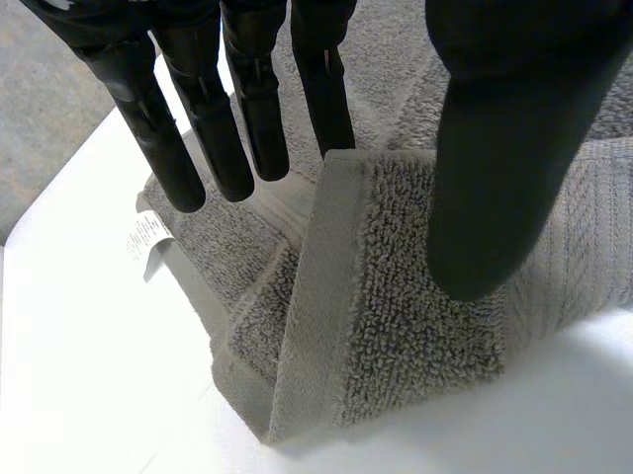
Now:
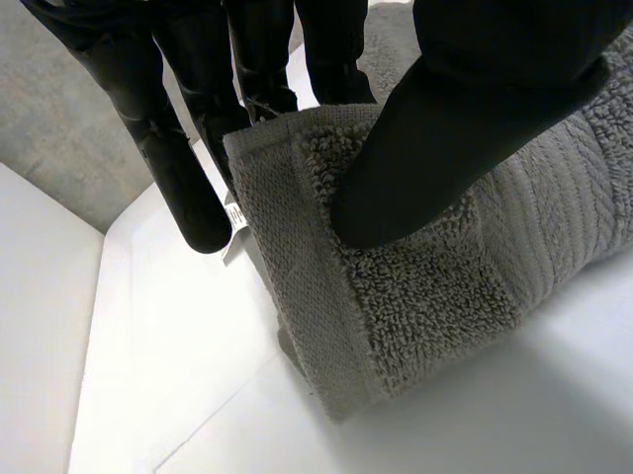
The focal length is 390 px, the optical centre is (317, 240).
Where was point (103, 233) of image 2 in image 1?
[3, 242]
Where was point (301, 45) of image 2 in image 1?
hidden
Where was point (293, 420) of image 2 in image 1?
[234, 457]
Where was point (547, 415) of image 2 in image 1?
[480, 435]
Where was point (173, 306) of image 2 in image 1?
[93, 331]
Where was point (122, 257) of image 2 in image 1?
[27, 273]
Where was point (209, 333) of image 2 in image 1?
[135, 361]
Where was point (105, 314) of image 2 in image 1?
[16, 344]
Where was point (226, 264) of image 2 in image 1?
[146, 278]
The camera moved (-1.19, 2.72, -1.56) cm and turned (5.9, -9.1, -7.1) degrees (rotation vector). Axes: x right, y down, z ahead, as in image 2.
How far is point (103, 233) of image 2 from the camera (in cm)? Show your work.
In image 1: (3, 242)
Lens distortion: small
With the camera's turn undone = (3, 242) rotated by (-5.9, 9.1, 7.1) degrees = (93, 249)
Parallax in y = 249 − 233 = 16 px
Pixels from centre = 249 − 240 = 9 px
Depth = (focal length × move down − pixels from centre × move ahead) ÷ parallax = (390 × 2.72 − 9 × (-1.56)) ÷ 16 = (1060.8 − (-14.04)) ÷ 16 = 1074.84 ÷ 16 = 67.2 cm
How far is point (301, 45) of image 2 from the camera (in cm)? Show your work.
In image 1: hidden, so can't triangulate
Depth by eye ≈ 66.7 cm
